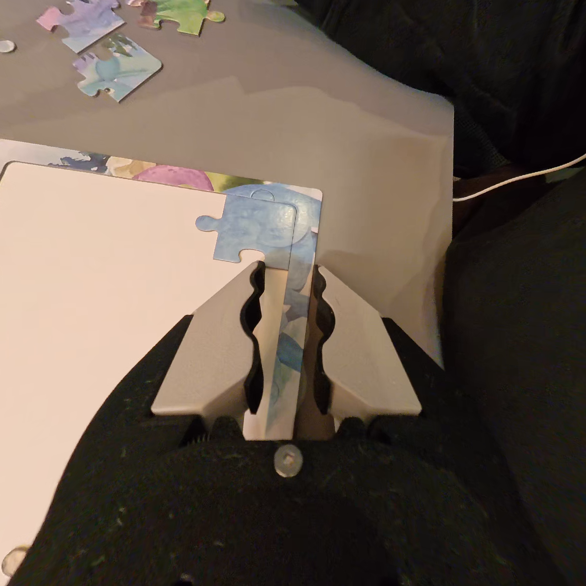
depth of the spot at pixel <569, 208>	10.8 cm.
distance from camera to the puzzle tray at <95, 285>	14.4 cm.
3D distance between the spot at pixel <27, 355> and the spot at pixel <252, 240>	13.8 cm.
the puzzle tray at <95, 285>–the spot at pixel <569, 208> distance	24.2 cm.
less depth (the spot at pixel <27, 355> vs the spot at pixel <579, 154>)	The spot at pixel <27, 355>.
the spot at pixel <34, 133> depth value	16.3 cm.
